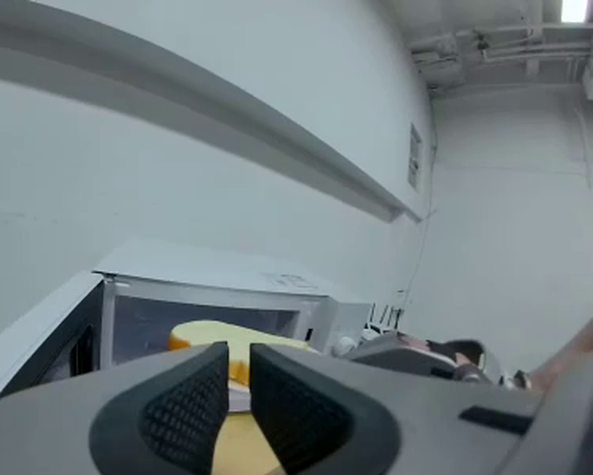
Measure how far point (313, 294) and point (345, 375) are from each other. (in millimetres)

326

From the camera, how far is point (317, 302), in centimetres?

40.9

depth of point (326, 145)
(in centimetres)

108.3

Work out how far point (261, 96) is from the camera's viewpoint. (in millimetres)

739

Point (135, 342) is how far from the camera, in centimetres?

41.1

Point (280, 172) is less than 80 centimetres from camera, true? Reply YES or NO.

NO.

